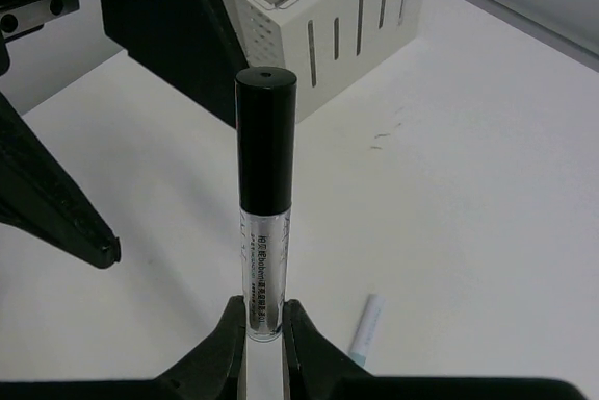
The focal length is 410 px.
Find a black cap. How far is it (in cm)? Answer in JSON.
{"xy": [264, 88], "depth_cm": 8.4}
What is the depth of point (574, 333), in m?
0.325
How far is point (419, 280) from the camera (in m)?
0.363
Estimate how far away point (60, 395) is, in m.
0.033
